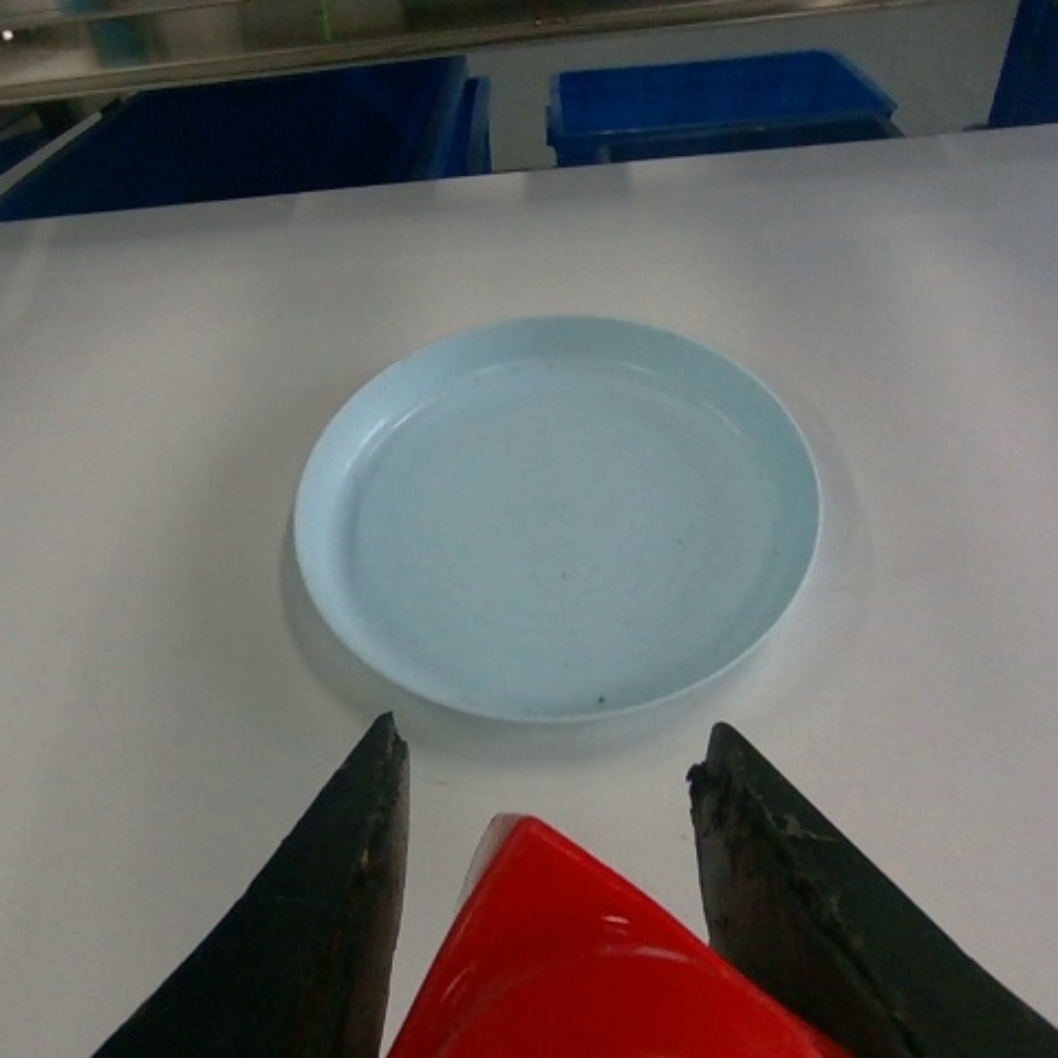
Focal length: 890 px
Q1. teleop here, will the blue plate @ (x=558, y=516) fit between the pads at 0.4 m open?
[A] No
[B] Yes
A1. B

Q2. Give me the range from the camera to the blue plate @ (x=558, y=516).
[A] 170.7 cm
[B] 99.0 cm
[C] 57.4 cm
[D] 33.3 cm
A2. D

